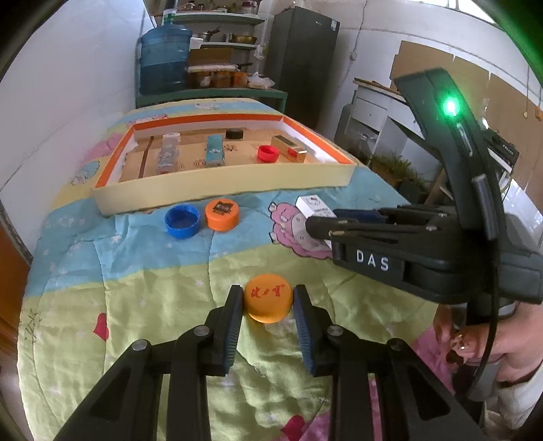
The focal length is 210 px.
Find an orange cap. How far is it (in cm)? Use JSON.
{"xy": [268, 294], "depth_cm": 11.8}
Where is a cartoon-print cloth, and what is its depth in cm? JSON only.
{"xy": [110, 282], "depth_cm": 11.6}
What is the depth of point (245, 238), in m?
0.169
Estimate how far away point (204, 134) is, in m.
0.320
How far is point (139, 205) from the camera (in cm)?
16.6
